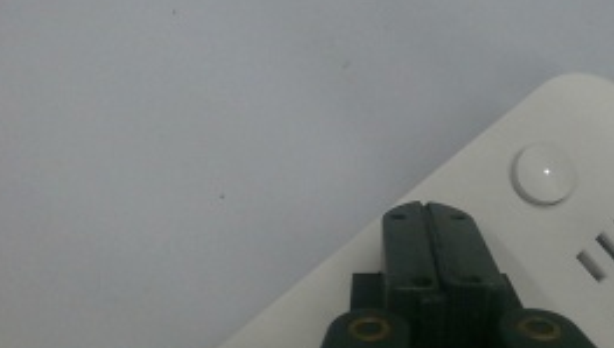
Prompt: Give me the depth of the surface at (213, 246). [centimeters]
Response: 14.5 cm.

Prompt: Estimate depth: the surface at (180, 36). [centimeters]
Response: 16.5 cm.

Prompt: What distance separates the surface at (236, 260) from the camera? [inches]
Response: 5.7 in.

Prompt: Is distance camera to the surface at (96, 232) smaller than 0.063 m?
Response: No.

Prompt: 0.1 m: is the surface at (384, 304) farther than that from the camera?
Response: No.

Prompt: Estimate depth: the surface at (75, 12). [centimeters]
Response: 16.8 cm.

